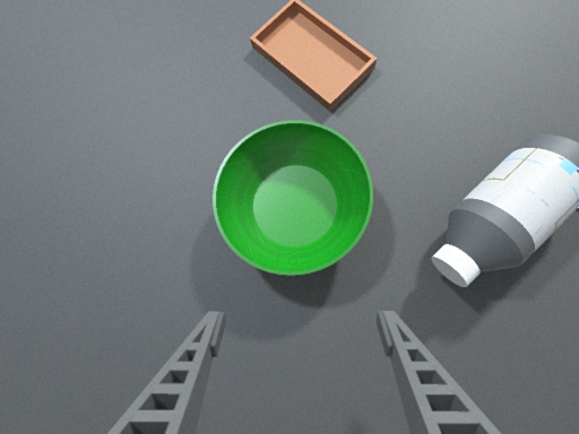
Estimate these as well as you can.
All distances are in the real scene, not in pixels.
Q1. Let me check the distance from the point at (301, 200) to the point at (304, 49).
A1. approximately 15.7 cm

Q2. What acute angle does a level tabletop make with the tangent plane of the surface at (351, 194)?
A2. approximately 52 deg

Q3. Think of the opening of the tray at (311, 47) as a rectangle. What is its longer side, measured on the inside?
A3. approximately 10.1 cm

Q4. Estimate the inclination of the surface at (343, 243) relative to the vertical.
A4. approximately 31 deg

